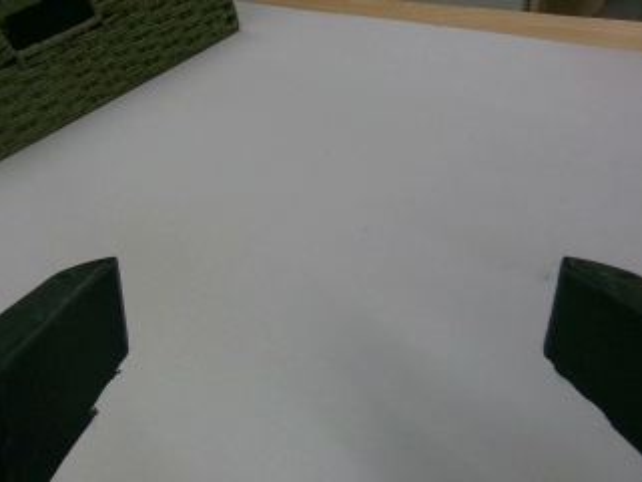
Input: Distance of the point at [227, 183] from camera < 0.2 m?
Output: Nope.
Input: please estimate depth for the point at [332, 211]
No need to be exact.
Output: About 25 cm.
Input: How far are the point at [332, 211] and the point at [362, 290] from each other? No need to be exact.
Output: About 6 cm.
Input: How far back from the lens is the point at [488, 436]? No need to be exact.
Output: About 16 cm.
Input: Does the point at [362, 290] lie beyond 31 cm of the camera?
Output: Nope.
